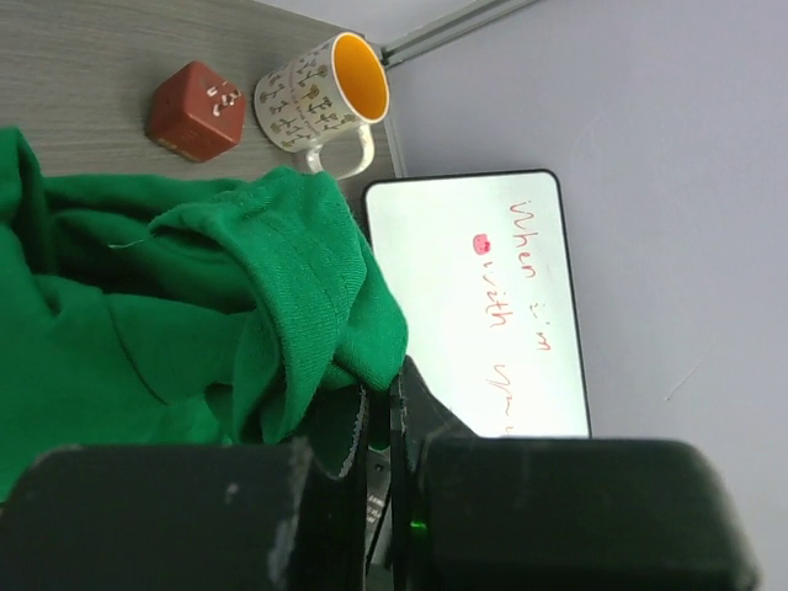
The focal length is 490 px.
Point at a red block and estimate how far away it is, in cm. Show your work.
Position in the image: (198, 110)
Endpoints: (157, 90), (241, 136)
Size in pixels = √((241 − 157)² + (136 − 90)²) = 96 px
True size ≈ 7.8 cm
Distance from the camera = focal length × true size ÷ size in pixels = 490 × 7.8 ÷ 96 = 39.8 cm
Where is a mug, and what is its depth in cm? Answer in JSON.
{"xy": [329, 92], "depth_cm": 45.4}
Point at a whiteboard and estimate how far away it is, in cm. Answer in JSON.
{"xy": [469, 249], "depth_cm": 65.2}
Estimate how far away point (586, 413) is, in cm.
70.8
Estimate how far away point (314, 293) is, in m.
0.108
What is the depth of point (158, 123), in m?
0.401
